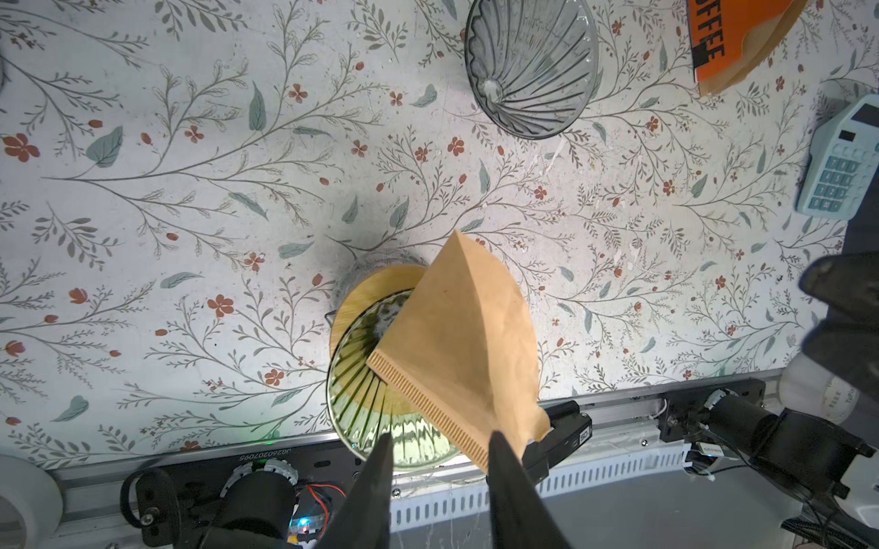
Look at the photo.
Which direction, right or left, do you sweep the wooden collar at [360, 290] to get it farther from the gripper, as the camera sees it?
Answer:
left
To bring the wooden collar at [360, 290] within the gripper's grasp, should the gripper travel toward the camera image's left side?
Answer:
yes
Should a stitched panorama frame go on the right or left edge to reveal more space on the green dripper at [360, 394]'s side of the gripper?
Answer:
left
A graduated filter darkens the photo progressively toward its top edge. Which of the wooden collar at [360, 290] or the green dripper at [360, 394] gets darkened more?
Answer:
the wooden collar
